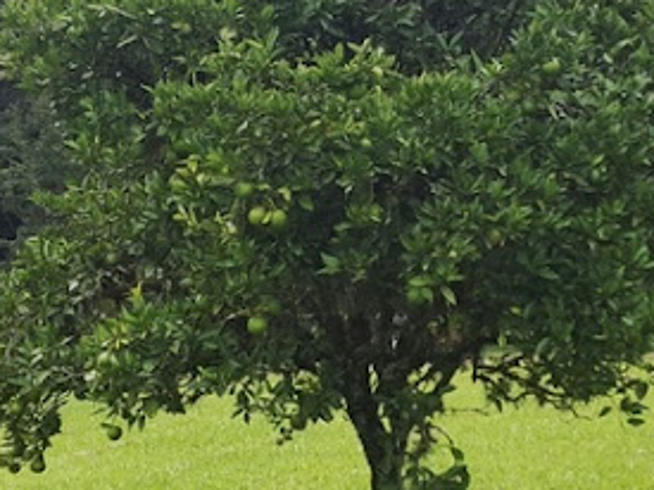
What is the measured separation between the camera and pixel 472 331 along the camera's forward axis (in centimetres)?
551

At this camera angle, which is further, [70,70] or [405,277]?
[70,70]

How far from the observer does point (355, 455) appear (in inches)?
516

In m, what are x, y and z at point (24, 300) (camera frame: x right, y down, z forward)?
(-1.25, 0.23, 5.33)

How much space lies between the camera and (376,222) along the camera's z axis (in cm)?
456

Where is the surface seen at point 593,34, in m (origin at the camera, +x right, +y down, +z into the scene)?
(1.11, -0.87, 5.33)

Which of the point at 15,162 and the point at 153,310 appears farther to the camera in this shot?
the point at 15,162

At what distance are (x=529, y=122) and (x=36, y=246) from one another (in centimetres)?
207

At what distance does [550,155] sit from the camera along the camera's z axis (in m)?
4.75

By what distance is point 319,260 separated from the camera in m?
4.95

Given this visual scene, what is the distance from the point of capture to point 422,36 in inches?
219

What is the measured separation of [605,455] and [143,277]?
8324 mm

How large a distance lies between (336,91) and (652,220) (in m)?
1.29

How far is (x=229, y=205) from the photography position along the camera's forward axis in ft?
15.1

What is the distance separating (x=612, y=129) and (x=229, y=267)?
1.49 metres

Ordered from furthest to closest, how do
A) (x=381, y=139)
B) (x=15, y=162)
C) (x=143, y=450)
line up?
(x=15, y=162) → (x=143, y=450) → (x=381, y=139)

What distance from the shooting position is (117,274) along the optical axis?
541 cm

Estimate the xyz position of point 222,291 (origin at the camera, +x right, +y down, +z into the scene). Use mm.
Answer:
(-375, 167, 4601)

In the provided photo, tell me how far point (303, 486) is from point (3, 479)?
3.21 m

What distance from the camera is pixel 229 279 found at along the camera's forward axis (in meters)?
4.57

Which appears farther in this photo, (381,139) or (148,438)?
(148,438)

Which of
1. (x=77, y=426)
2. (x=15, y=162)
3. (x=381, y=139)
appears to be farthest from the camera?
(x=15, y=162)

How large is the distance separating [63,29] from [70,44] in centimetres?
6
